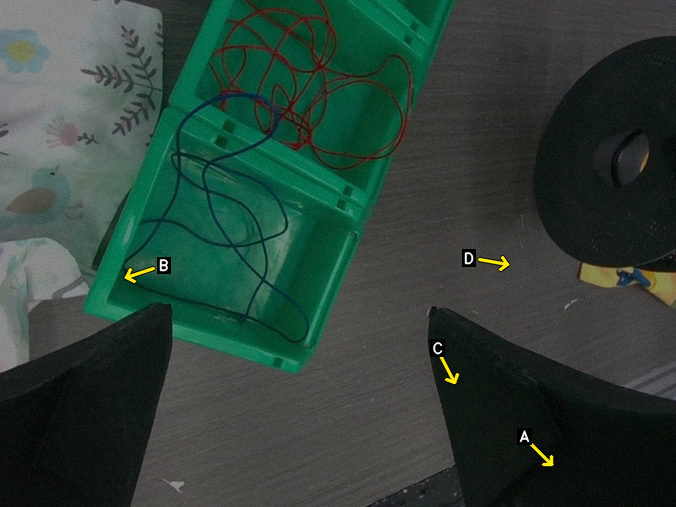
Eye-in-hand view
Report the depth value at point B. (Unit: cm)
Estimated at 30.8cm.
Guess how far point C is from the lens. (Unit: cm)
I'd say 12.3cm.
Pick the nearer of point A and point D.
Point A is in front.
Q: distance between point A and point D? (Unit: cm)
Roughly 47.0cm in a straight line.
